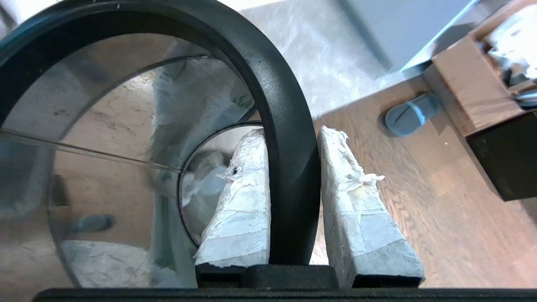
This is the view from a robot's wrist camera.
Width across the slipper, please. Measure in centimetres. -> about 10.2 cm
Compute the norm of the vector from the wooden box to the slipper. Measure in centimetres. -> about 24.0 cm
What's the range from the camera to the slipper (centimetres)? -> about 93.7 cm
Estimate depth: the wooden box. Measure in centimetres. -> about 91.6 cm
